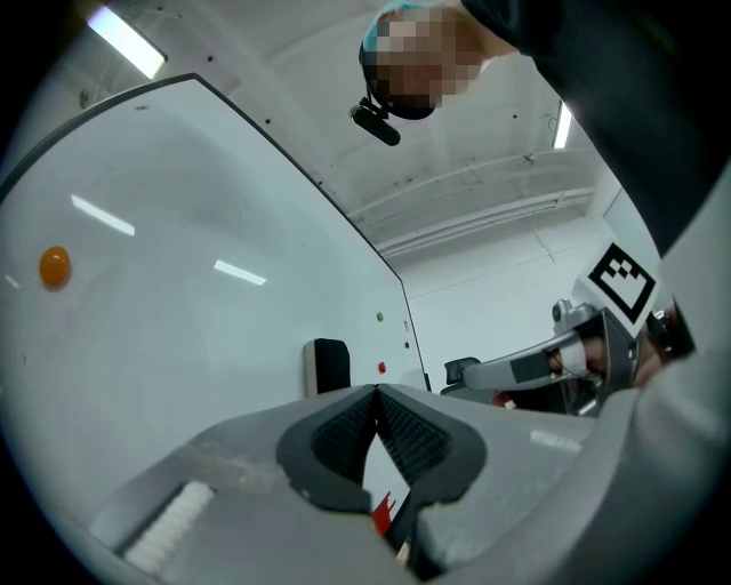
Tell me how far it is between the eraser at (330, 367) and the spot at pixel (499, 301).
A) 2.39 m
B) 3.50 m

A

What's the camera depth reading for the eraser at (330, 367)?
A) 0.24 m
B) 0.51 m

A

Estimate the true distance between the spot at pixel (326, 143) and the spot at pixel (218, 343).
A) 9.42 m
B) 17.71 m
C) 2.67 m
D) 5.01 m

C

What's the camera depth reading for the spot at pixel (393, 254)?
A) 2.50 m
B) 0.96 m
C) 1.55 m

A

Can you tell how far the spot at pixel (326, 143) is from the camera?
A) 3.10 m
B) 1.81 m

B

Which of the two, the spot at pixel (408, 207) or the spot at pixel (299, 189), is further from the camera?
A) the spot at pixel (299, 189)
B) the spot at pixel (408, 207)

B

